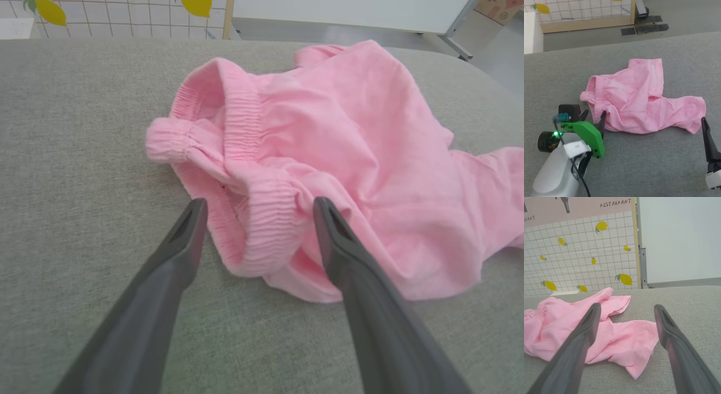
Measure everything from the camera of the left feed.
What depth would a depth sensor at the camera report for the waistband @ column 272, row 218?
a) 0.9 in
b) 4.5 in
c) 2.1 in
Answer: b) 4.5 in
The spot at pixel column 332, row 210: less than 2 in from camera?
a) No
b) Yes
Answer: a) No
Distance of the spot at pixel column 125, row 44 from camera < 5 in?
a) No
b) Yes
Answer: a) No
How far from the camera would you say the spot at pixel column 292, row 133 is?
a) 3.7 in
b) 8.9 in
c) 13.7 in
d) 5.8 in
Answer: d) 5.8 in
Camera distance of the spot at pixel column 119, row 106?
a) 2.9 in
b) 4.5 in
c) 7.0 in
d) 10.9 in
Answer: c) 7.0 in
